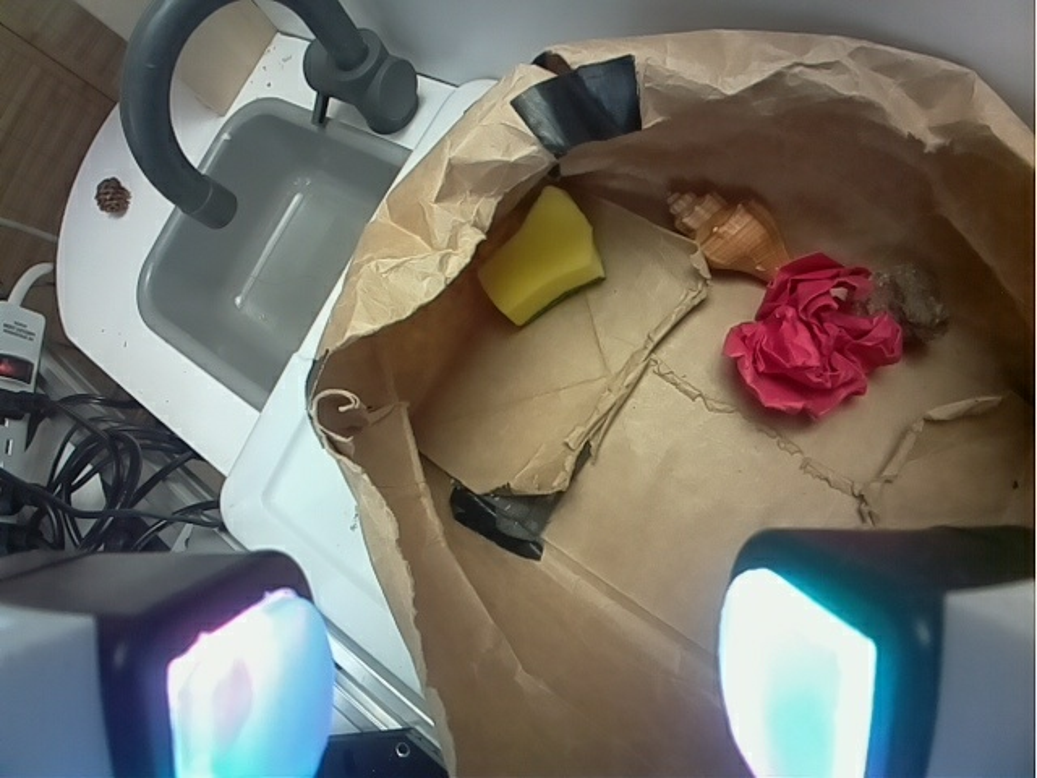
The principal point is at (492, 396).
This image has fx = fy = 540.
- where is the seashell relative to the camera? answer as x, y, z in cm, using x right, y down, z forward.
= 9.9, -6.8, 21.6
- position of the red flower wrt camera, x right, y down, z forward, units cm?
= 11.2, -2.1, 18.4
